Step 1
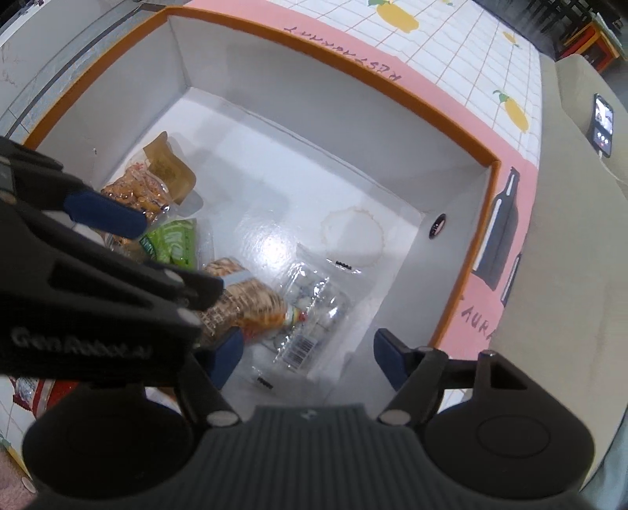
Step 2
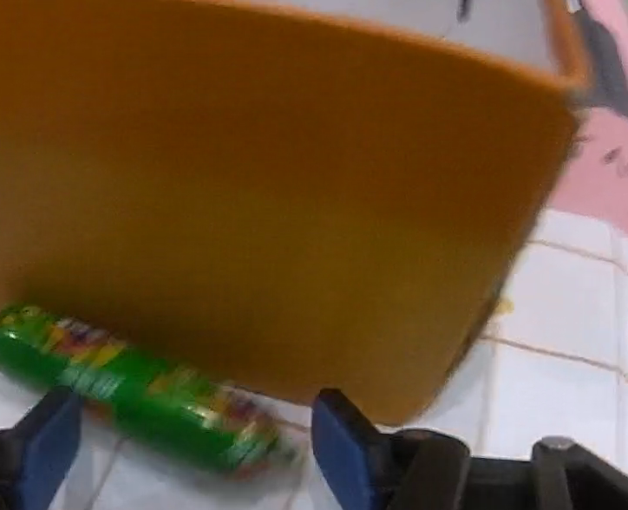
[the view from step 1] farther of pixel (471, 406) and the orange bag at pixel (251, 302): orange bag at pixel (251, 302)
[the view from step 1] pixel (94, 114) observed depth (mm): 170
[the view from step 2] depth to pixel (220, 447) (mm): 145
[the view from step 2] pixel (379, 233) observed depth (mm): 118
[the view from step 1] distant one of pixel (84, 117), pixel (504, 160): pixel (504, 160)
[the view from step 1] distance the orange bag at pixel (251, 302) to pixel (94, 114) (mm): 204
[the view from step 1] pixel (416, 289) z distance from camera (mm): 192
